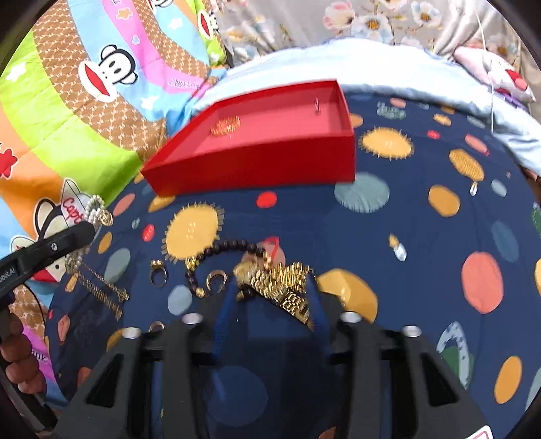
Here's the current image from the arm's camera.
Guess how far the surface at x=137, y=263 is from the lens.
Looks like 186 mm.
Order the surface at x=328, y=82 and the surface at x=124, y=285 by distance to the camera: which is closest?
Should be the surface at x=124, y=285.
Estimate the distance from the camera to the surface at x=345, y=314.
77 mm from the camera.
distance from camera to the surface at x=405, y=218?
The depth is 141 mm.
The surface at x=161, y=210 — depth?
231 mm.
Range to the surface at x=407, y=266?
Roughly 119 mm from the viewpoint.
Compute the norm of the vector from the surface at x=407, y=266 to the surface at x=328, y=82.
323 mm
